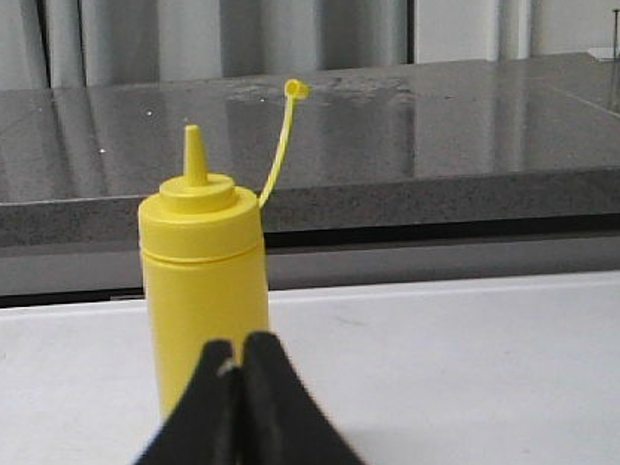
| lens-to-spot at pixel (519, 46) distance | 119.5 centimetres. |
| closer one (the spot at pixel (526, 374), the spot at pixel (32, 198)) | The spot at pixel (526, 374). |
| the spot at pixel (413, 198) distance to camera | 61.8 centimetres. |
| the spot at pixel (371, 410) depth from viewpoint | 48.0 centimetres. |
